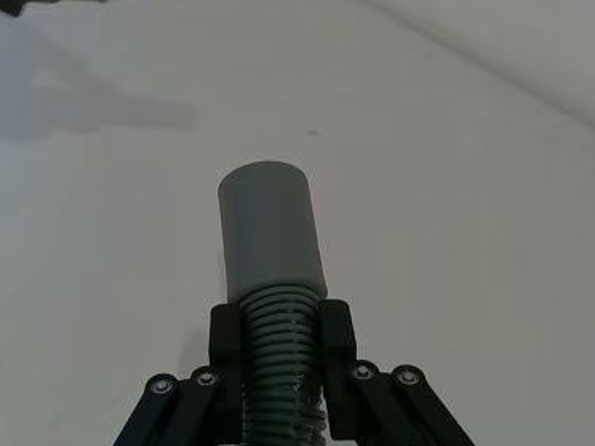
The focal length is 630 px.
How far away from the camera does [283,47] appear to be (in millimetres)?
428

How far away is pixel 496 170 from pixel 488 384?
0.470 feet

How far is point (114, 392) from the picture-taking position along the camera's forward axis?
0.828 feet

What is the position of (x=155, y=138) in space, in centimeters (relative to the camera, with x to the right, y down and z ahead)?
(-8.1, -4.9, 35.3)

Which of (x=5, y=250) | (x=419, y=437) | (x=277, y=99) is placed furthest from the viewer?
(x=277, y=99)

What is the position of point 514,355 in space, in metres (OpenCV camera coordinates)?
(0.102, 0.062, 0.306)

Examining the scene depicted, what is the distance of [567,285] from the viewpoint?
0.339 metres

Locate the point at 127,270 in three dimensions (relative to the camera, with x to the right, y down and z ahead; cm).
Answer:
(-8.1, 2.3, 29.6)

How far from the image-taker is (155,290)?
0.291 meters

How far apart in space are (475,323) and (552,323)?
4.1 cm

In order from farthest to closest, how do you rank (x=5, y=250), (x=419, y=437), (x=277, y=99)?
(x=277, y=99) → (x=5, y=250) → (x=419, y=437)

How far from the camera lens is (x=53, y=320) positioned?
0.893 feet

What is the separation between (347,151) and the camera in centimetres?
37.7

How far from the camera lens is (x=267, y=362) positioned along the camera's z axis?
160 millimetres

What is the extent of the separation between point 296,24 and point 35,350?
294mm

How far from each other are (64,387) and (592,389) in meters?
0.236

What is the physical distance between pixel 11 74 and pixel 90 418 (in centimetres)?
21.7

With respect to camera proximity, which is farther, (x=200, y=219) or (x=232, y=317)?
(x=200, y=219)

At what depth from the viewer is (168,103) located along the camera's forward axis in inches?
14.55

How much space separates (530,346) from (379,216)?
0.323ft

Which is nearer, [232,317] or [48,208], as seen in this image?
[232,317]

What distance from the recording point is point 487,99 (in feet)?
1.425

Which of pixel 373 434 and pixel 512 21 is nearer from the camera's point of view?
pixel 373 434
